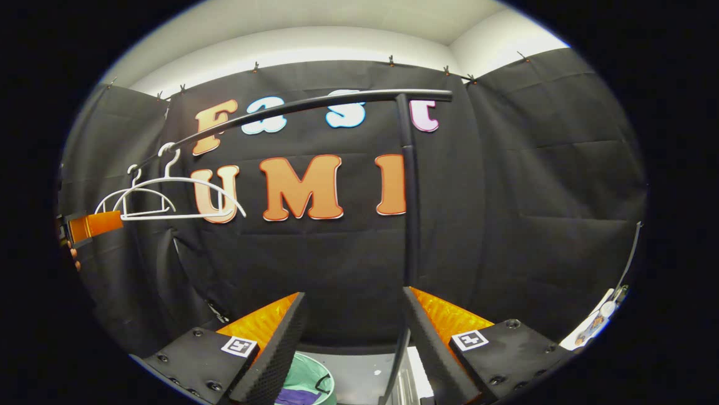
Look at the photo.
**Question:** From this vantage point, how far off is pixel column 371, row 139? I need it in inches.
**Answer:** Around 35.0 in.

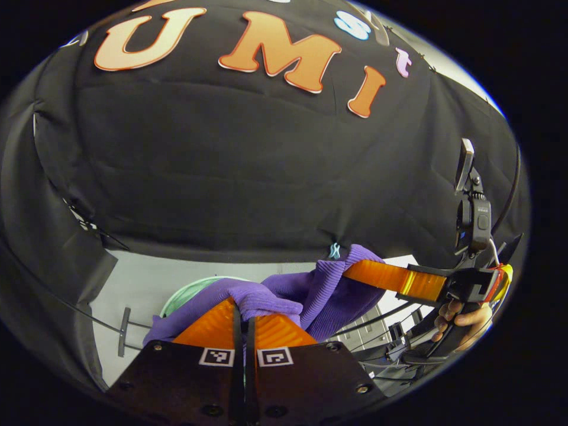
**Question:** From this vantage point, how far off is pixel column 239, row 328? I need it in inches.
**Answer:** Around 3.5 in.

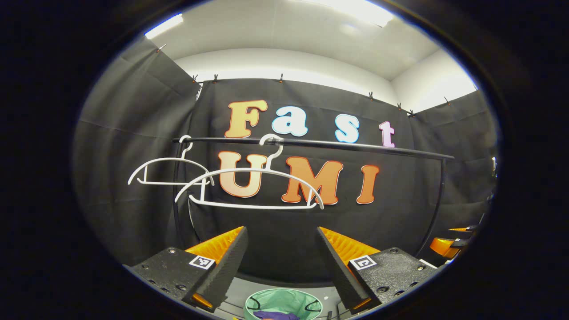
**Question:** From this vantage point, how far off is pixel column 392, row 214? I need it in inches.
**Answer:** Around 29.1 in.

